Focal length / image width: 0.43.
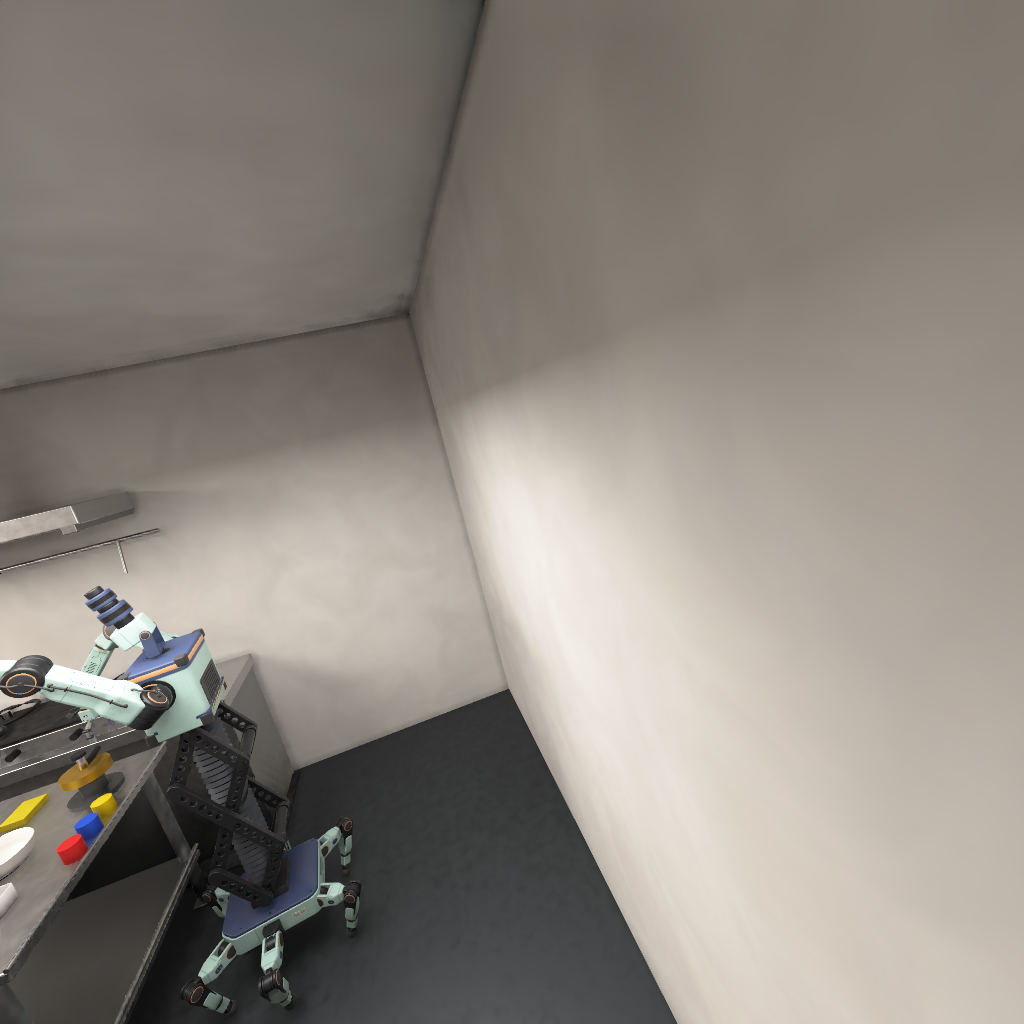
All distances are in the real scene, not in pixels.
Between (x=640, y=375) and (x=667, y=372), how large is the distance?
6.5 centimetres

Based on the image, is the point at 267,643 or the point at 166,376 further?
the point at 267,643

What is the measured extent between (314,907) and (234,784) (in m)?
0.652

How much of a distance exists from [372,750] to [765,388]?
11.277ft

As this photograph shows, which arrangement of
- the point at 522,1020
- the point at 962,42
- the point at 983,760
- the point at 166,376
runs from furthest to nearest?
the point at 166,376 > the point at 522,1020 > the point at 983,760 > the point at 962,42

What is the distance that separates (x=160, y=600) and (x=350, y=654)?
1.152 m

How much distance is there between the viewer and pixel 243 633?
292.7 centimetres

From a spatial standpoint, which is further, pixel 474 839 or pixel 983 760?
pixel 474 839

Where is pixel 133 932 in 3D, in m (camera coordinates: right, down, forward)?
(-1.603, 1.781, 1.972)

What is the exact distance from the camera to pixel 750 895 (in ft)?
2.608

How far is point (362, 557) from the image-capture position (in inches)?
120.00

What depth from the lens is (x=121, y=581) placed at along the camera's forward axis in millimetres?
2702

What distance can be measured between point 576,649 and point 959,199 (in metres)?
1.275

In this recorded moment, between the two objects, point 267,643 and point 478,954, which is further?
point 267,643

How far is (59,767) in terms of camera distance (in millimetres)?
2290

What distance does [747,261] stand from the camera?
17.50 inches

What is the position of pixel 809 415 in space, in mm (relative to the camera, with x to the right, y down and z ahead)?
(273, -89, 428)

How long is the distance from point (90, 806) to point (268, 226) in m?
2.235

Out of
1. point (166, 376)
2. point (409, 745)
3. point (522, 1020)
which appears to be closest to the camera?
point (522, 1020)

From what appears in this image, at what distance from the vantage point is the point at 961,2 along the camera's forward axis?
0.262 metres

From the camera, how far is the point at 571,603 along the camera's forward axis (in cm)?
131.9

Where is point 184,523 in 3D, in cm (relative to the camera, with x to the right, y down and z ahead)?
(-192.7, 6.8, 274.0)

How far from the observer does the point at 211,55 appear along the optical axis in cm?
77.8
